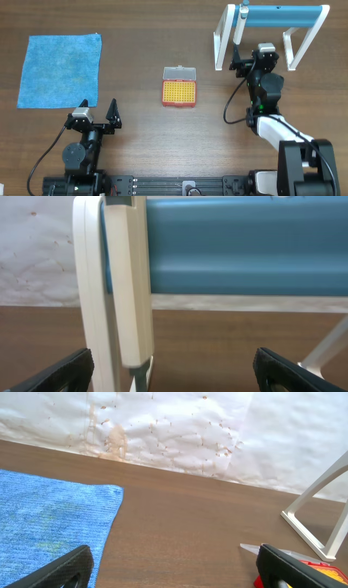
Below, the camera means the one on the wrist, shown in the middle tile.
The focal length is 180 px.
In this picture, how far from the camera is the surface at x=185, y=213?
About 12.9 centimetres
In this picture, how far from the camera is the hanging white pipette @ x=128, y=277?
About 12.1 centimetres
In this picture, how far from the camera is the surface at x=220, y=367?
About 31.9 centimetres
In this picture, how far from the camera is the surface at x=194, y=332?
About 40.3 centimetres
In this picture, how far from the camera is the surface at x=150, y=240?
About 13.8 centimetres
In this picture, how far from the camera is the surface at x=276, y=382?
About 7.7 centimetres
